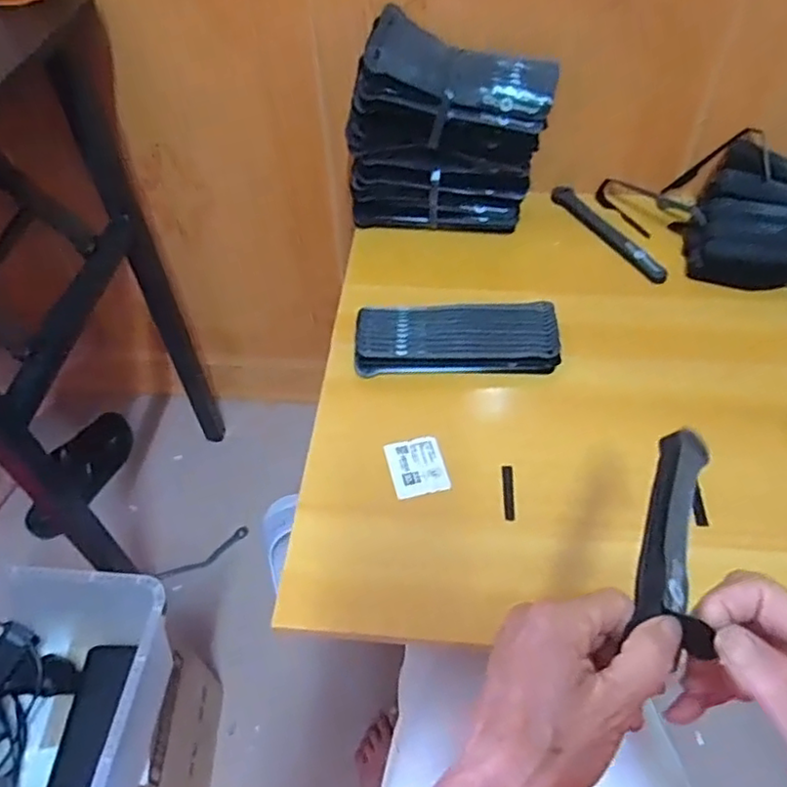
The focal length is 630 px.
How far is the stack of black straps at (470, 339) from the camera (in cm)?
64.9
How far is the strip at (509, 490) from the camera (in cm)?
55.6
